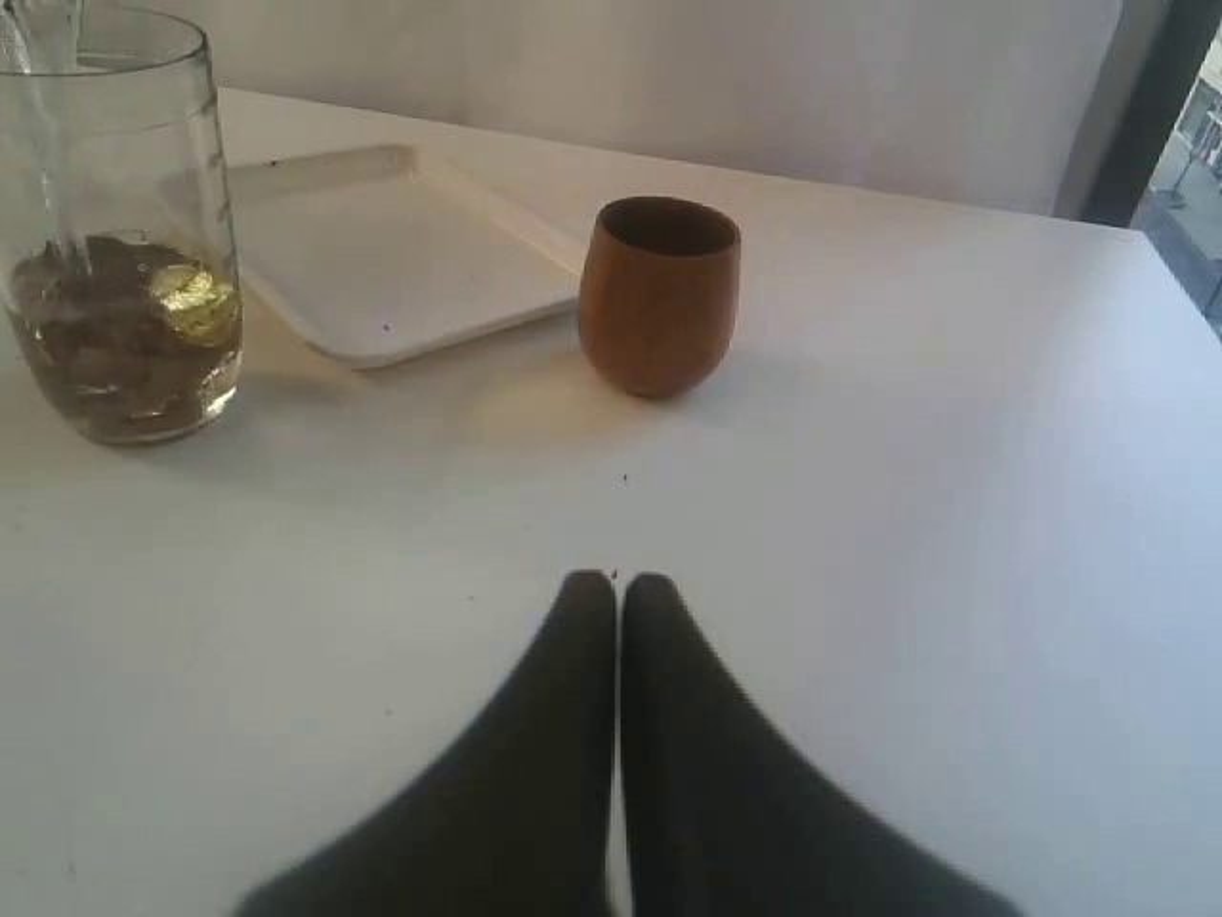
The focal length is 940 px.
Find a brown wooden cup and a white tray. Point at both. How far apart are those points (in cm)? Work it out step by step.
Brown wooden cup: pixel (659, 281), depth ≈ 39.8 cm
White tray: pixel (388, 258), depth ≈ 53.2 cm
Offset in the image plane ≈ 14.9 cm
Depth offset = 53.2 - 39.8 = 13.4 cm
Total distance = √(offset in the image plane² + depth offset²) = √(14.9² + 13.4²) = 20.0 cm
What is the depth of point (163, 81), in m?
0.307
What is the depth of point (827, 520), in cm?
38.6
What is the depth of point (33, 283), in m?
0.326
